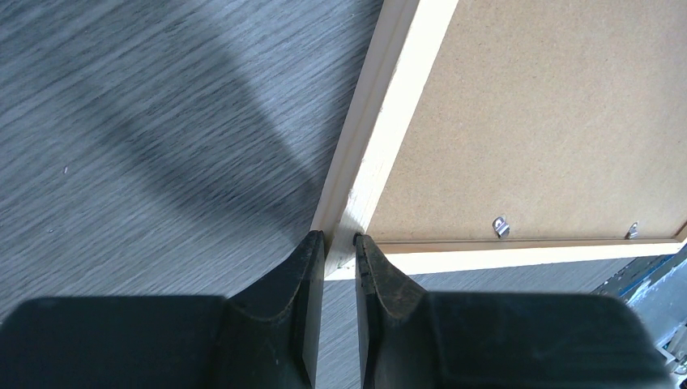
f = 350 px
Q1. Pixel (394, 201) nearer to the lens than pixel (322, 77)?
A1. Nope

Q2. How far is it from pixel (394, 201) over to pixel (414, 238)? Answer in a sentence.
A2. The Euclidean distance from pixel (394, 201) to pixel (414, 238) measures 0.031 m.

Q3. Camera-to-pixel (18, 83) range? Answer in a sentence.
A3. The distance between the camera and pixel (18, 83) comes out to 0.091 m.

